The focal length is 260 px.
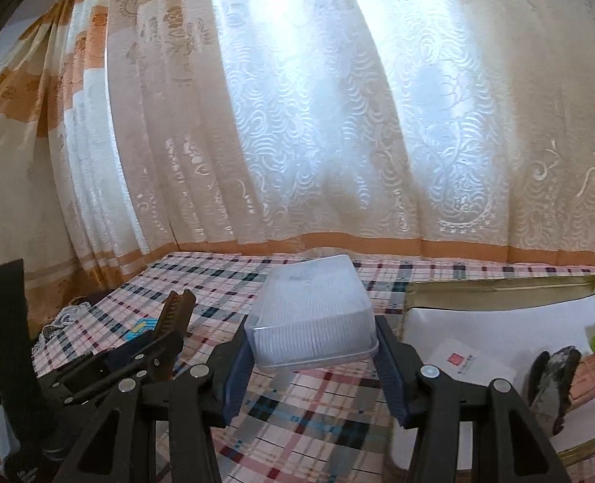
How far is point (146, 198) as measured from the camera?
603 mm

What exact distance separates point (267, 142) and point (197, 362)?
347mm

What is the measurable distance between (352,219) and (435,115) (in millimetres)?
218

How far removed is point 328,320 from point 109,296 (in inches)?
23.81

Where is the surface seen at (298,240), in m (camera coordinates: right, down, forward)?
(0.003, -0.003, 0.488)

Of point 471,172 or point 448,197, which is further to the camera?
point 448,197

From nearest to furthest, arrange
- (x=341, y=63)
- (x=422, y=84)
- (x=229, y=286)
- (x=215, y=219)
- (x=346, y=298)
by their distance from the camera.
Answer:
1. (x=346, y=298)
2. (x=422, y=84)
3. (x=341, y=63)
4. (x=229, y=286)
5. (x=215, y=219)

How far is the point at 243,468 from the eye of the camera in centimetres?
13.8

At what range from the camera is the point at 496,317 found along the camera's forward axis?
21.3 cm

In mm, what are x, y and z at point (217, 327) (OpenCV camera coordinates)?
(-109, 114, 324)

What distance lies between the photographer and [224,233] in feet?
1.841

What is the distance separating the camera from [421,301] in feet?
0.827

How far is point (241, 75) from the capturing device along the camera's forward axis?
1.179 ft

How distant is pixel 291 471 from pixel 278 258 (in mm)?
383

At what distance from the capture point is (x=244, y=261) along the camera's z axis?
0.516 m

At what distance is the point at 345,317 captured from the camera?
0.099m

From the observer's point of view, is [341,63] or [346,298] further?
[341,63]

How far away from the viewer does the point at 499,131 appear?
24.0 cm

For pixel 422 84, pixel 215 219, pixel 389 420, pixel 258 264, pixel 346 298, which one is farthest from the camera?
pixel 215 219

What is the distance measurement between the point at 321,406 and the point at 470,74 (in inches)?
16.28

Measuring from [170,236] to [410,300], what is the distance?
63.1 centimetres

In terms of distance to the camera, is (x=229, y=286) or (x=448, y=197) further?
(x=229, y=286)

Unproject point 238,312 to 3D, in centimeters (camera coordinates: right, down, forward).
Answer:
(-8.5, 10.0, 35.1)
